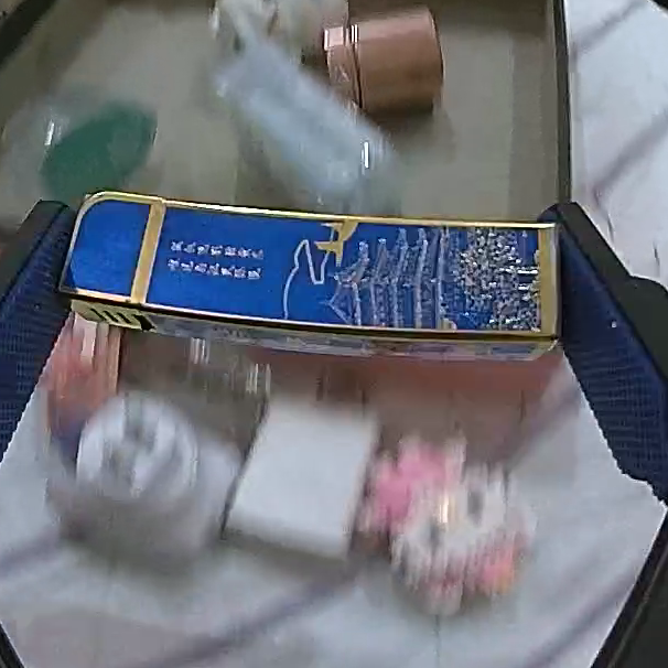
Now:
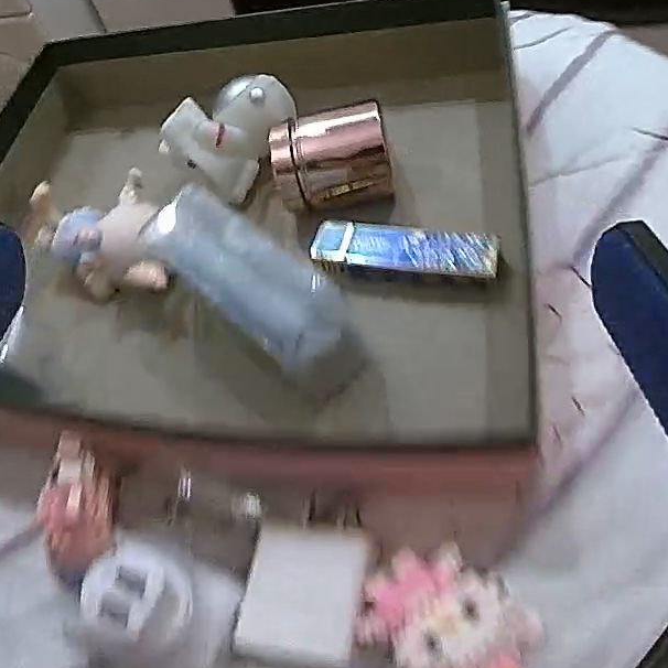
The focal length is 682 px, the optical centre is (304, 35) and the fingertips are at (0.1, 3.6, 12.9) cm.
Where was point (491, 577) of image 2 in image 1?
[498, 473]
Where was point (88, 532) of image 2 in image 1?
[95, 385]
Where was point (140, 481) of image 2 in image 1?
[151, 339]
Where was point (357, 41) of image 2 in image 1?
out of view
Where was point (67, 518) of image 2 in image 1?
[77, 368]
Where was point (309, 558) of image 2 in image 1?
[314, 436]
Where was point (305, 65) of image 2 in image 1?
out of view
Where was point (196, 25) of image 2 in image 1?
out of view
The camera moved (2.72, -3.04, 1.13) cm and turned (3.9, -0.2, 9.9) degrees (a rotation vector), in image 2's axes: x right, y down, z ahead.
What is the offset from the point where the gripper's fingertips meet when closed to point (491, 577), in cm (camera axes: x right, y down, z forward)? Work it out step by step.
Same point in image 1: (498, 473)
Lens distortion: large, but it has little effect on this depth
With the camera's turn undone = (498, 473) rotated by (-3.9, 0.2, -9.9) degrees = (590, 499)
Shift in x = 590 - 491 = 99 px
Pixels from centre = 590 - 304 = 286 px
Depth = (focal length · move right - pixels from centre · move ahead) / shift = (682 · 2.72 - 286 · 1.13) / 99 = (1855.04 - 323.18) / 99 = 1531.86 / 99 = 15.5 cm
Right of the camera ≈ 5.8 cm
Down from the camera ≈ 16.8 cm
From the fingertips = (right, down, depth) - fingertips = (5.8, 16.8, 15.5) - (0.1, 3.6, 12.9) = (5.7, 13.2, 2.6) cm
Is that point where the fingertips would close? no
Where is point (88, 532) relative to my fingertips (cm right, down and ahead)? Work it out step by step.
Same point in image 1: (95, 385)
Lens distortion: too large to triangulate
Depth ≈ 17.2 cm
Right of the camera ≈ -7.1 cm
Down from the camera ≈ 16.4 cm
From the fingertips = (right, down, depth) - fingertips = (-7.1, 16.4, 17.2) - (0.1, 3.6, 12.9) = (-7.2, 12.8, 4.3) cm
Is that point where the fingertips would close? no
